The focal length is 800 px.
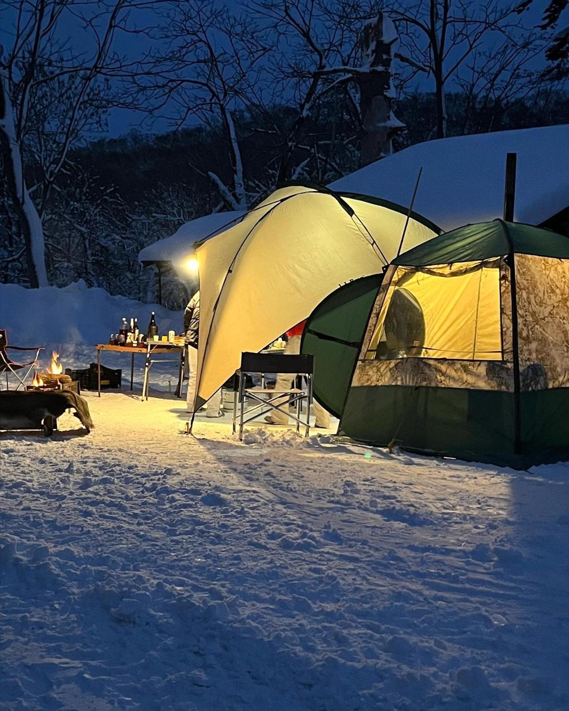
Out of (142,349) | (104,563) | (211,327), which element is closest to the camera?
(104,563)

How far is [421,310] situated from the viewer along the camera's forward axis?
6.58m

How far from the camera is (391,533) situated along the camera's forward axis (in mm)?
4000

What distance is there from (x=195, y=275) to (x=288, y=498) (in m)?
10.4

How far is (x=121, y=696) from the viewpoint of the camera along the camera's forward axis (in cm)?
241

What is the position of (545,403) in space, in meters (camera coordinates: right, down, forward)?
(1.94, 0.36, 5.93)

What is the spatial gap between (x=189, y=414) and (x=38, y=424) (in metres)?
1.84

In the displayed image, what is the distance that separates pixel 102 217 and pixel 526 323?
22.6 m

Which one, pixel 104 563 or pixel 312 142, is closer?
pixel 104 563

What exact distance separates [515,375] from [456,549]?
235 cm

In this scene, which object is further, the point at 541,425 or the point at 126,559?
the point at 541,425

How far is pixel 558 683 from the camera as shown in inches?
98.0

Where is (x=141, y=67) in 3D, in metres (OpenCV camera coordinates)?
(-4.12, -8.30, 22.89)

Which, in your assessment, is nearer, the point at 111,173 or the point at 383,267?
the point at 383,267

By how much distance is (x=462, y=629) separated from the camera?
9.37ft

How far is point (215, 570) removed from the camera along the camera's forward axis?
3.41 meters

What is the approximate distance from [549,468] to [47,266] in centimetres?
2274

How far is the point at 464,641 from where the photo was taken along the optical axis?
2.76m

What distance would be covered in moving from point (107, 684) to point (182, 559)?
1097 millimetres

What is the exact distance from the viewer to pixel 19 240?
83.3 ft

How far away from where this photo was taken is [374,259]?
26.0 ft

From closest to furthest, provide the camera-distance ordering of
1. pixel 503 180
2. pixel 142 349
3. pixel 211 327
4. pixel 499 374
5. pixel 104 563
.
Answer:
pixel 104 563 < pixel 499 374 < pixel 211 327 < pixel 142 349 < pixel 503 180

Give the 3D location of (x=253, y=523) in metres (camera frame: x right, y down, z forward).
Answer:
(-0.16, 0.87, 4.13)
